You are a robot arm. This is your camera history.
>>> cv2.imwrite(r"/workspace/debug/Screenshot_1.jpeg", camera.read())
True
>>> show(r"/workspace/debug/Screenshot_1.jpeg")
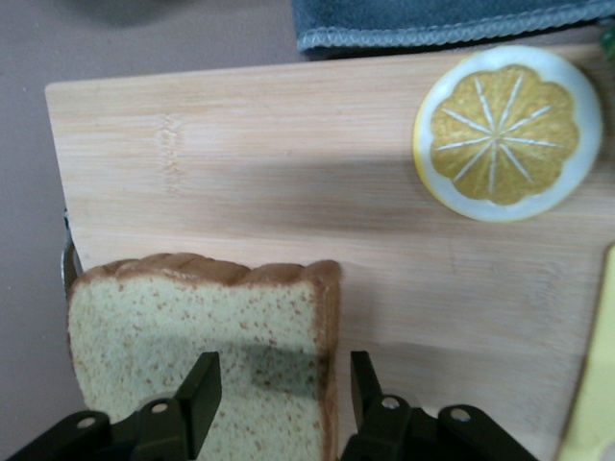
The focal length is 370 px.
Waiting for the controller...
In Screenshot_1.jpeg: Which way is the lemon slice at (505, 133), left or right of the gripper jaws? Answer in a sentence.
The lemon slice at (505, 133) lies to the gripper's right.
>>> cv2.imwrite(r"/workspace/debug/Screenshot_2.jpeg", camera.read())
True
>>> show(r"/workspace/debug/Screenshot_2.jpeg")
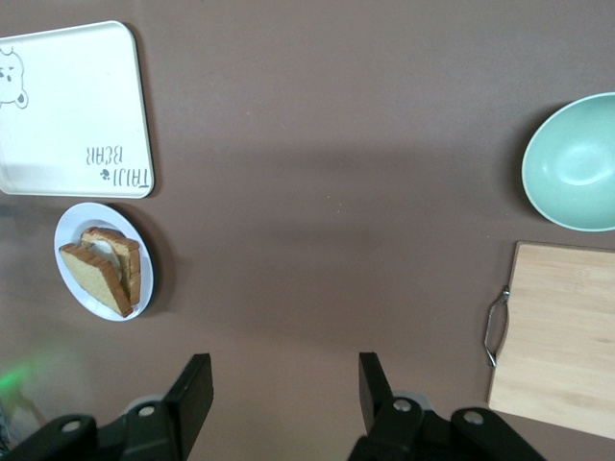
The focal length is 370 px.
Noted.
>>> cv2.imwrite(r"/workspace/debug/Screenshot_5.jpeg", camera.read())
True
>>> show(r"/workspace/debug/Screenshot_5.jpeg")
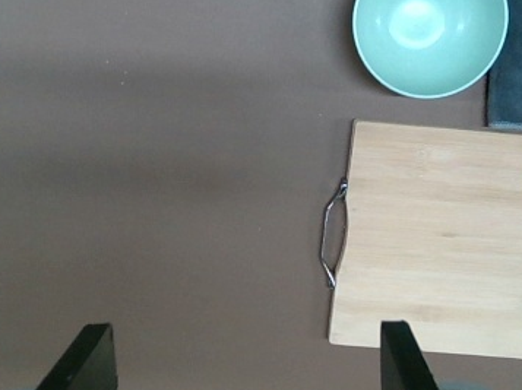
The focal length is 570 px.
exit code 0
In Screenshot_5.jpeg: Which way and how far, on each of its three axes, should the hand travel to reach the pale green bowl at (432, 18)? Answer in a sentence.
Your fingertips get to the pale green bowl at (432, 18) if you move the hand 14.9cm right, 12.4cm up and 37.3cm forward.
